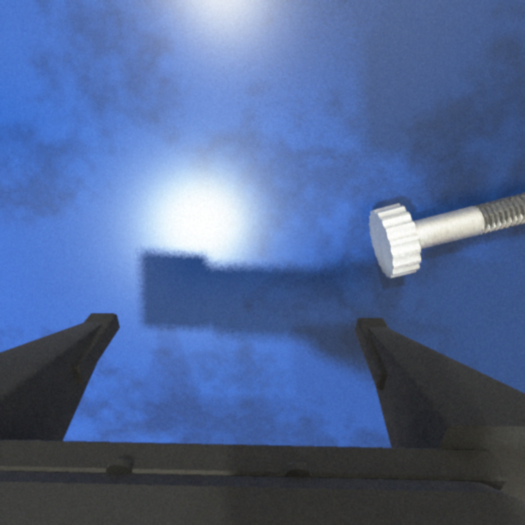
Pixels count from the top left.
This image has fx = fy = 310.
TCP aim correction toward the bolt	6.1 centimeters to the right and 2.9 centimeters up
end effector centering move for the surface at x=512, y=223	10.6 centimeters to the right and 3.1 centimeters up
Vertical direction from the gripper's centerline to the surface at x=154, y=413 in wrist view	down
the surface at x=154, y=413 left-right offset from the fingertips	5.2 centimeters to the left
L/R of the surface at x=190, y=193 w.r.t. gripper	left
